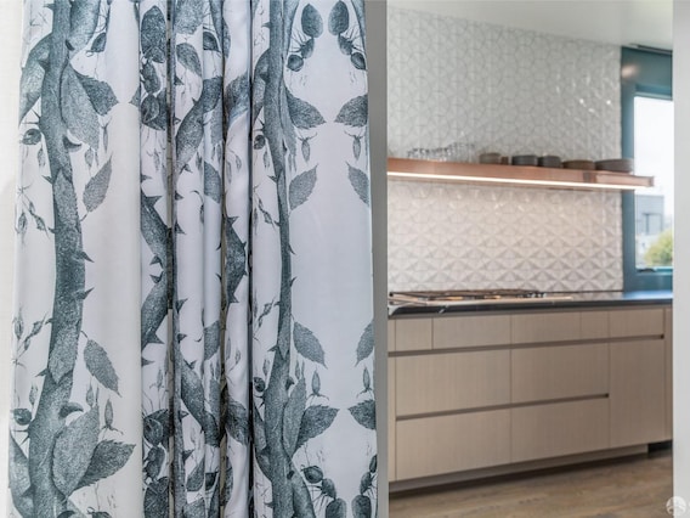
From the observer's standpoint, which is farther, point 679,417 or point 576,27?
point 576,27

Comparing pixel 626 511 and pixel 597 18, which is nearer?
pixel 626 511

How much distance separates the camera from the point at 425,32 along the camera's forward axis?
3704 mm

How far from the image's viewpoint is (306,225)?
3.44ft

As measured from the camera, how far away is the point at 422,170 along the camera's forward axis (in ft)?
11.2

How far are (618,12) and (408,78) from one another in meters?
1.25

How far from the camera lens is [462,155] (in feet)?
12.4

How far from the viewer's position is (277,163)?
105 centimetres

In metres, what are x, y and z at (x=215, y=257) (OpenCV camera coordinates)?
(-0.20, 0.00, 1.03)

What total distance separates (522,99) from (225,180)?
3329mm

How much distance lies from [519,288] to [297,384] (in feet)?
10.1

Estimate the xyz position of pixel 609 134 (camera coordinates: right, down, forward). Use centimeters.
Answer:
(171, -81, 426)

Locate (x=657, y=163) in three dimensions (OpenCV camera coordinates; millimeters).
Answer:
(2096, -639, 4388)

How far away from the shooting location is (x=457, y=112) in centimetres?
380

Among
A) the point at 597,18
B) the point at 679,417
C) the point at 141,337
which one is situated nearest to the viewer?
the point at 141,337

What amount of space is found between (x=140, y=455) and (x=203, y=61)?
0.59 metres

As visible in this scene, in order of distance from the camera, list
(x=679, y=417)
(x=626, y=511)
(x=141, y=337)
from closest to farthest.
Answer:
(x=141, y=337) → (x=679, y=417) → (x=626, y=511)

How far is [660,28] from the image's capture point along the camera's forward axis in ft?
12.9

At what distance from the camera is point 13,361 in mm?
915

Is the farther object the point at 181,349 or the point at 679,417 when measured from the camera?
the point at 679,417

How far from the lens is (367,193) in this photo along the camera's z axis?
107cm

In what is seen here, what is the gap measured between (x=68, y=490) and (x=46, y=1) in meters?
0.69

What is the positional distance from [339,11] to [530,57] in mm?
3251
